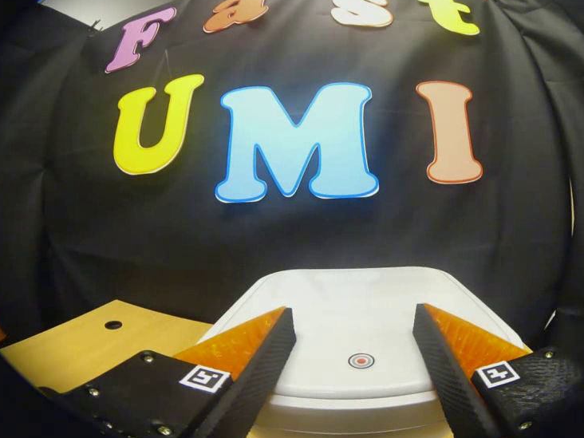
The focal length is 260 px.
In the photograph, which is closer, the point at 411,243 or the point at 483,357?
the point at 483,357

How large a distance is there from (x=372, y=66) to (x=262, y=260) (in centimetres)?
56.7

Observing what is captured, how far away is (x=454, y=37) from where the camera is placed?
0.43 m

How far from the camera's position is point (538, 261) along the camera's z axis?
417 millimetres

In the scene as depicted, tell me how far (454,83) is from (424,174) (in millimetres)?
296

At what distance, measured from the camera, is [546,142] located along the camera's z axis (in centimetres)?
38.0

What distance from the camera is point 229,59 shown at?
527 mm

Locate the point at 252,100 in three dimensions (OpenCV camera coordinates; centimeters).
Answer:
(-10.5, -29.7, 52.0)

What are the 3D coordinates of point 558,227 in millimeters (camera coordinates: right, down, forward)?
(682, 42, 386)

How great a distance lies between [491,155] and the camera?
1.482ft

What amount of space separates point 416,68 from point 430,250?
50.7 centimetres

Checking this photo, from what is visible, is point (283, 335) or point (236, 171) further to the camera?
point (236, 171)

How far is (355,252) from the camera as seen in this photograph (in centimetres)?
52.3

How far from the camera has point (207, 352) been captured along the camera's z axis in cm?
9.8

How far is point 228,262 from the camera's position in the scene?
566 mm

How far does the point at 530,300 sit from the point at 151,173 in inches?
42.38

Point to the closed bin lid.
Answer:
(353,327)

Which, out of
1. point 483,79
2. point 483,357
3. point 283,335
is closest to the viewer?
point 483,357
